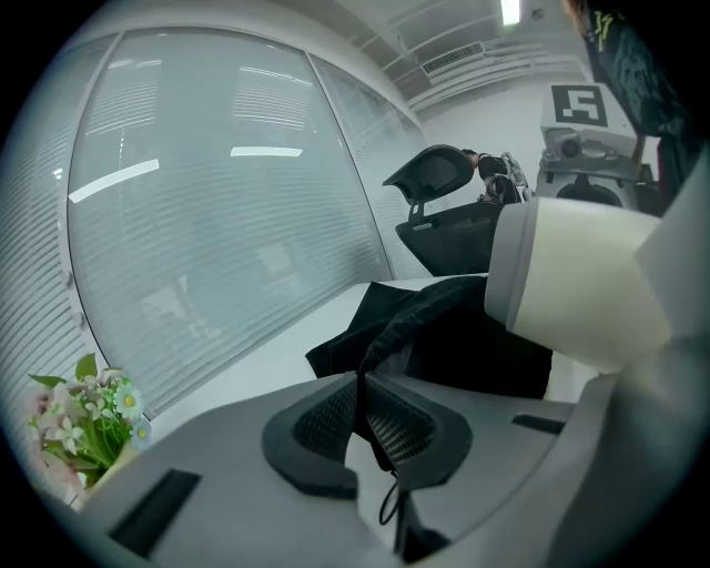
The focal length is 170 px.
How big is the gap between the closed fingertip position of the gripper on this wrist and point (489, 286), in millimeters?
142

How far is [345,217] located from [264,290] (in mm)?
455

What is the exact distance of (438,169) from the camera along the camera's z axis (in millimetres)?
427

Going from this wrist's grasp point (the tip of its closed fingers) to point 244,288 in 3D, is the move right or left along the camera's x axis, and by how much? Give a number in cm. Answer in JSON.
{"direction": "left", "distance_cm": 32.1}

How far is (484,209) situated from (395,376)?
491mm

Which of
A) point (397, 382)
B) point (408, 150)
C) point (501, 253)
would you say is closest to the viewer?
point (397, 382)

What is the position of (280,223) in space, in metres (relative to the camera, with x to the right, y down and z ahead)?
(-0.251, -0.200, 0.490)

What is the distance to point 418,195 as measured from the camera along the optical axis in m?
0.560

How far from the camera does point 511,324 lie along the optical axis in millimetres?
121

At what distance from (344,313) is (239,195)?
463 millimetres

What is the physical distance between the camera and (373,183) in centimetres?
85.4

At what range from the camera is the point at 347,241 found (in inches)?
27.71

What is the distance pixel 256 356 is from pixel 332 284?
36.1 centimetres

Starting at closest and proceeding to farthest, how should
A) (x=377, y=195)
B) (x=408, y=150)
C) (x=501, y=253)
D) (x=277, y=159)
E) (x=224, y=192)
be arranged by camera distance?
(x=501, y=253)
(x=224, y=192)
(x=277, y=159)
(x=377, y=195)
(x=408, y=150)

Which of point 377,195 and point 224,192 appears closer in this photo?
point 224,192

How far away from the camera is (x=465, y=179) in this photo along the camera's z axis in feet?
1.321

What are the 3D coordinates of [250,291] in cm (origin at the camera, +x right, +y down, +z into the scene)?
(-30.1, 1.5, 41.8)

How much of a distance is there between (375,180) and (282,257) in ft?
2.411

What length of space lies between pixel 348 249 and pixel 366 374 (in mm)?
644

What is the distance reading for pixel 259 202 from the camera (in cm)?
43.8

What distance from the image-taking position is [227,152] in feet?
1.150

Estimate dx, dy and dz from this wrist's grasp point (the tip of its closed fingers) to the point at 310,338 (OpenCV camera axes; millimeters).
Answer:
(-119, 70, 258)

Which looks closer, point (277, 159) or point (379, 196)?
point (277, 159)

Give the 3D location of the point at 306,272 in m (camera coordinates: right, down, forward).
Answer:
(-0.176, -0.046, 0.555)

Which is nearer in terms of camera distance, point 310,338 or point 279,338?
point 310,338

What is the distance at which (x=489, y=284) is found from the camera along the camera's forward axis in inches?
5.74

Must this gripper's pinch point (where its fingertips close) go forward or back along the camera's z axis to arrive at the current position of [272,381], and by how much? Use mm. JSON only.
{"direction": "forward", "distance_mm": 148}
